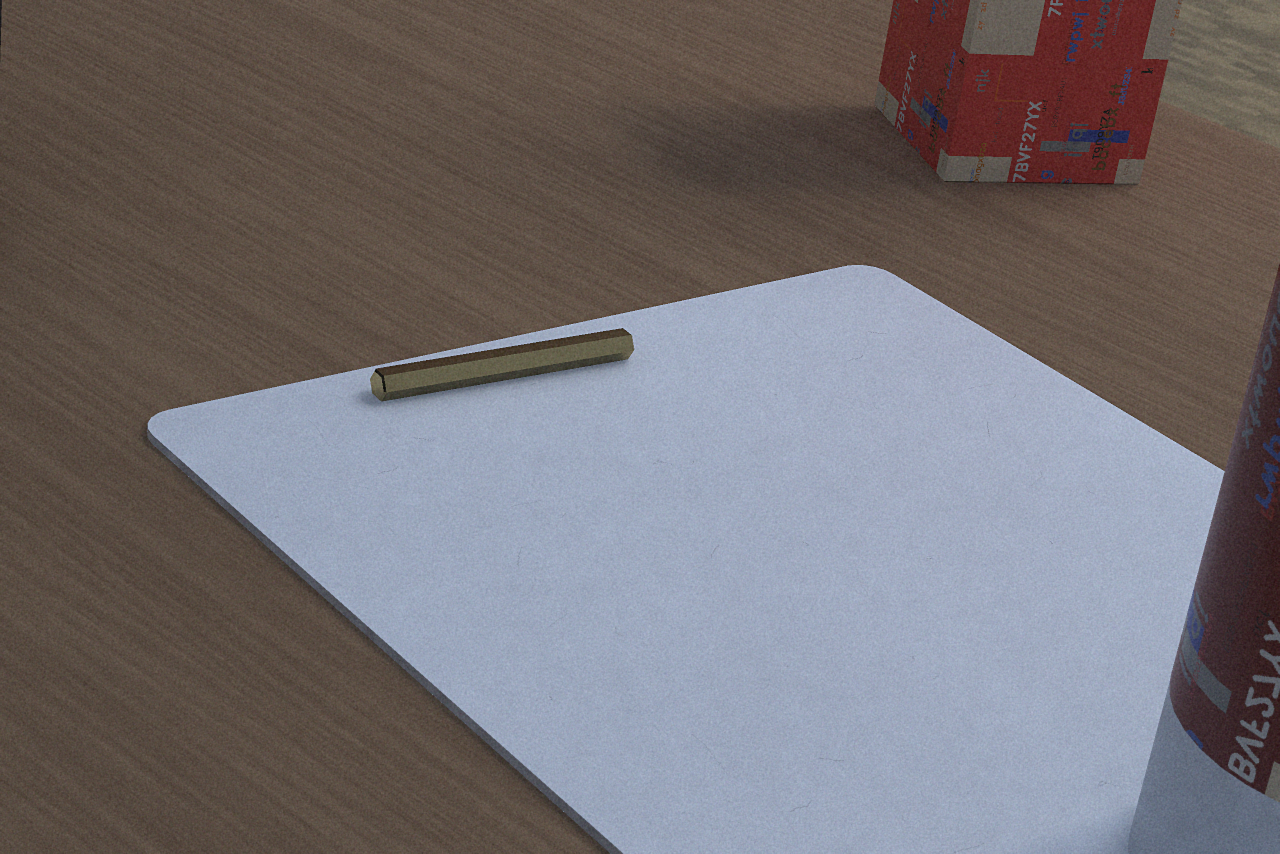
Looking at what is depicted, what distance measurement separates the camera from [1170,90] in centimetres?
382.5

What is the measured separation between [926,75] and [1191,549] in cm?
27.1

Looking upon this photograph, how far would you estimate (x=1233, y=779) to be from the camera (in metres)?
0.539

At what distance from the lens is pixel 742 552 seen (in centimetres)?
67.2

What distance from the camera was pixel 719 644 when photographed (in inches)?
24.92

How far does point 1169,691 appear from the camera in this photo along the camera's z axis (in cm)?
56.3

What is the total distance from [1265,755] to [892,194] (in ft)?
1.297

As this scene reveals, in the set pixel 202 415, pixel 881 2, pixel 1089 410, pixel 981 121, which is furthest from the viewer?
pixel 881 2

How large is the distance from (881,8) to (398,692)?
0.537 m

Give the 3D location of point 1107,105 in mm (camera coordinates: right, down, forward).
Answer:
(156, -107, 918)

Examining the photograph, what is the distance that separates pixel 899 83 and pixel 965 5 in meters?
0.058

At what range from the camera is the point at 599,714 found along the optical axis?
601mm

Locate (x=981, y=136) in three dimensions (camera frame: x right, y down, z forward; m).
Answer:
(0.113, -0.096, 0.910)

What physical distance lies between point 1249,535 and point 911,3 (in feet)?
1.456

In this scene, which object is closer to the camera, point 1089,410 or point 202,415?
point 202,415

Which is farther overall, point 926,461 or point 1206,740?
point 926,461

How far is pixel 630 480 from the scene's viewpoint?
0.697 meters

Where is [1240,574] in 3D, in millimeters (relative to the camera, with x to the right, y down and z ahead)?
(116, 28, 530)

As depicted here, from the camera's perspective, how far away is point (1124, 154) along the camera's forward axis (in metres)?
0.929

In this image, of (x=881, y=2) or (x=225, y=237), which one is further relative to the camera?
(x=881, y=2)

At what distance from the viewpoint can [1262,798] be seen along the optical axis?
21.06 inches

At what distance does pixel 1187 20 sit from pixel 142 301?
3.544 meters

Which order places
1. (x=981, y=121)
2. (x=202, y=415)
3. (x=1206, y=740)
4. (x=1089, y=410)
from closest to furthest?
(x=1206, y=740)
(x=202, y=415)
(x=1089, y=410)
(x=981, y=121)
